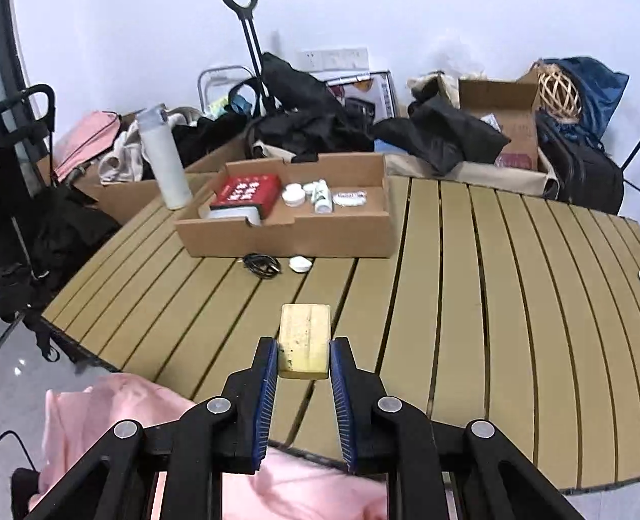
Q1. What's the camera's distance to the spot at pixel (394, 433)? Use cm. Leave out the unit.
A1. 6.7

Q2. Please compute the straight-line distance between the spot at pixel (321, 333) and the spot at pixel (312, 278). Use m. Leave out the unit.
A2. 0.282

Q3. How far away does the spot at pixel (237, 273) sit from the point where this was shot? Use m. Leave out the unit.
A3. 0.432

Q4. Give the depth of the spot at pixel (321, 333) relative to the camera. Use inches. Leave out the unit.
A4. 4.9

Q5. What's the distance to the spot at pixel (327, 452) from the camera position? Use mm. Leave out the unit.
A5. 237

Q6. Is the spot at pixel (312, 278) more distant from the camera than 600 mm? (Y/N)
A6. N

